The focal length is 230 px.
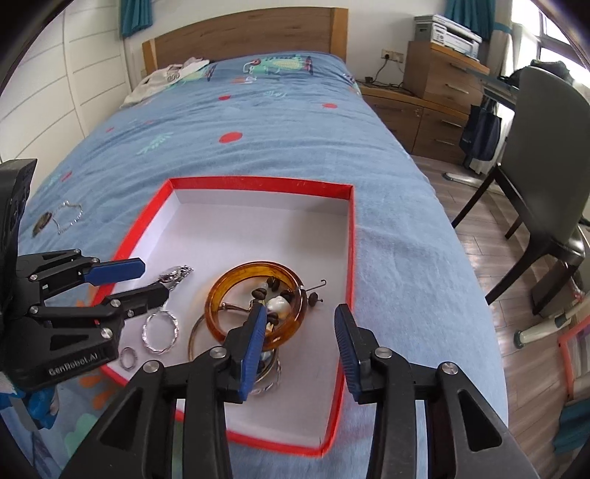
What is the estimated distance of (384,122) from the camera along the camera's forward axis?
1213 mm

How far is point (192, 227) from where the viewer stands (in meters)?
0.222

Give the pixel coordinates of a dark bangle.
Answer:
(41, 223)

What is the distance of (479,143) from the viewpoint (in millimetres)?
935

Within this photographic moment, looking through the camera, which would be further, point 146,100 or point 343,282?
point 146,100

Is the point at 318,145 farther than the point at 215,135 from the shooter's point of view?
No

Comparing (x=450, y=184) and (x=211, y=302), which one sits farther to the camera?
(x=450, y=184)

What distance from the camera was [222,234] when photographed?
21.4 cm

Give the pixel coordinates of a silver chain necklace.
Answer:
(68, 216)

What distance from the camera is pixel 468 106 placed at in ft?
3.192

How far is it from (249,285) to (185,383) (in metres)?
0.122

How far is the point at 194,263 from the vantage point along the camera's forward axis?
195 mm

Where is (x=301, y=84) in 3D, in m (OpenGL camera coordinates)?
(0.006, 0.644, -0.704)

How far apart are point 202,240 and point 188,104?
67.7cm

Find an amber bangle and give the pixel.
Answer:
(254, 306)

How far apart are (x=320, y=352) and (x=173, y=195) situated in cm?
22.7

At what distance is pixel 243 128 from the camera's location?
397 millimetres

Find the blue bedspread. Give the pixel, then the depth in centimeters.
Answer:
[258, 122], 41.7 centimeters

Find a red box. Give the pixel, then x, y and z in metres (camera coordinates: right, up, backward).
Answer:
(352, 236), at (0.039, 0.011, -0.165)

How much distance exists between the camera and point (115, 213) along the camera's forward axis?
0.794 feet

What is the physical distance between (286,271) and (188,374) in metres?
0.116

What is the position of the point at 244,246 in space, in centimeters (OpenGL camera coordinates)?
(-5.1, 0.4, -20.4)

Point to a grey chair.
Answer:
(546, 147)
